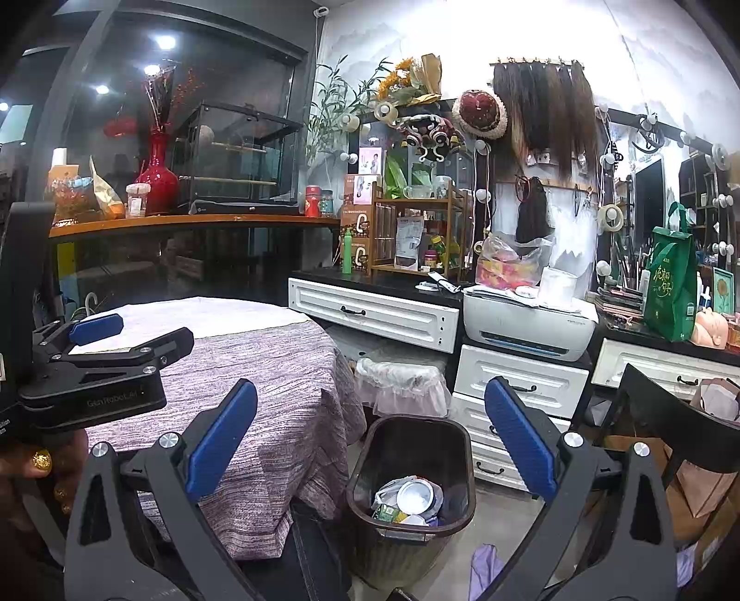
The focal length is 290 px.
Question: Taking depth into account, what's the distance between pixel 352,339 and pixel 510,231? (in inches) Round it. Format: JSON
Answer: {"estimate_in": 32}

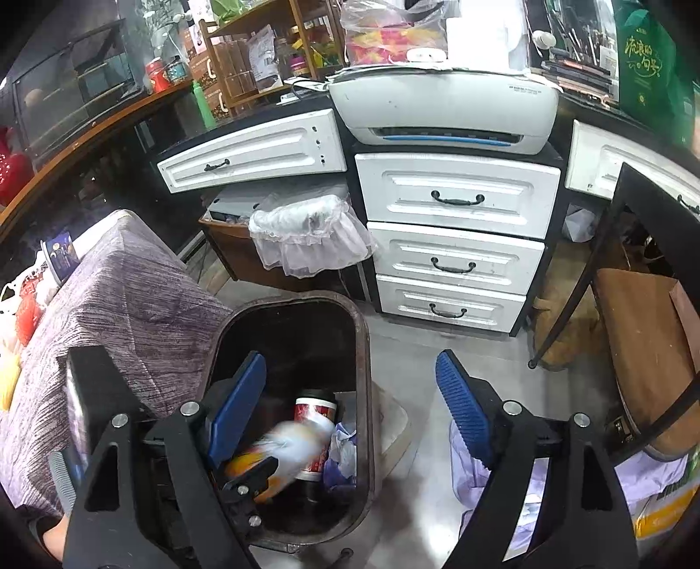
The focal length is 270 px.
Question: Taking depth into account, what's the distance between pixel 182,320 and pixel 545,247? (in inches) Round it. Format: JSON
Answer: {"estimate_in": 28}

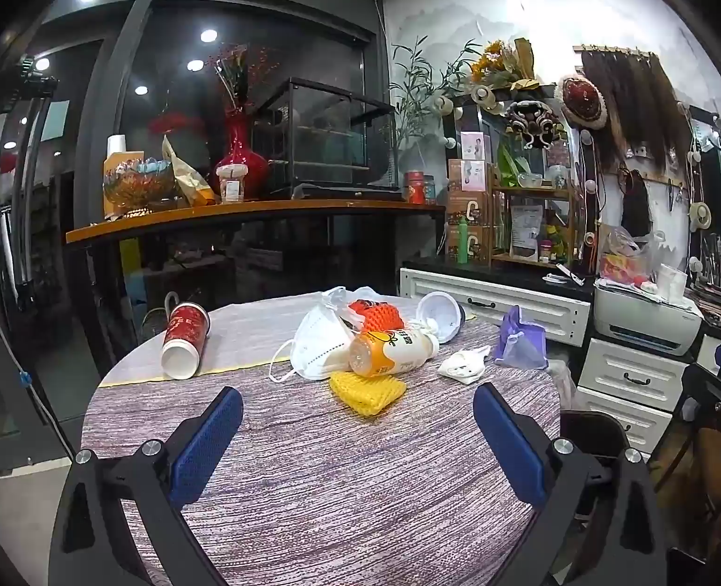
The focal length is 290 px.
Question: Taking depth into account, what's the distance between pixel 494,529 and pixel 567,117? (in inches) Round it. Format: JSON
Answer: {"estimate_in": 48}

